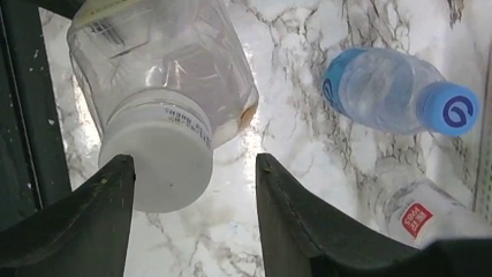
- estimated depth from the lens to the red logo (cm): 37
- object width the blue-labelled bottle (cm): 6
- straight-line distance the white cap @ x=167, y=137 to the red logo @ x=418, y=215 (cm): 29
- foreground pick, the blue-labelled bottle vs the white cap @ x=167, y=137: white cap
